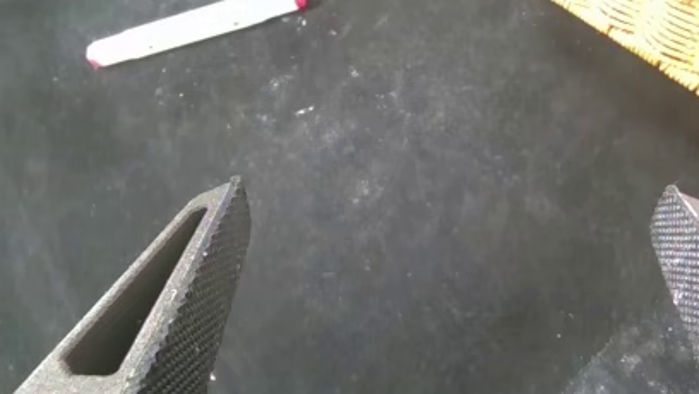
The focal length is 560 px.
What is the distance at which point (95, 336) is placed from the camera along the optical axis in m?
0.091

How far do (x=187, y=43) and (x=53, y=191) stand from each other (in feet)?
0.415

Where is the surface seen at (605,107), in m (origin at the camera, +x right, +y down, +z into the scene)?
(0.128, -0.045, 0.268)

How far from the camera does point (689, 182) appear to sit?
0.240 metres

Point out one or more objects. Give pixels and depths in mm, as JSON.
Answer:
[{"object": "white marker", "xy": [194, 24], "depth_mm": 377}]

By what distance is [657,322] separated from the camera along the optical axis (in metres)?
0.220

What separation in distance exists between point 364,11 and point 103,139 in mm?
185

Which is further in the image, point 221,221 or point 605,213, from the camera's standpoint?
point 605,213

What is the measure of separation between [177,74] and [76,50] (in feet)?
0.314

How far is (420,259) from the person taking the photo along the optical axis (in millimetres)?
269

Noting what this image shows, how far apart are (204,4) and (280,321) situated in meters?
0.233

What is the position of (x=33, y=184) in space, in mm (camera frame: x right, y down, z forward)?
(-201, -7, 380)

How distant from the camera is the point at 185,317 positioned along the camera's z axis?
0.098 metres

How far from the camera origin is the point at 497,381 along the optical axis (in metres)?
0.234

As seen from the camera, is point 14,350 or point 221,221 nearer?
point 221,221

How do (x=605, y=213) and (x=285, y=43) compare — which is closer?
(x=605, y=213)

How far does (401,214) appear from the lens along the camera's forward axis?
28.3 centimetres

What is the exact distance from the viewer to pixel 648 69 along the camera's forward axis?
0.269m
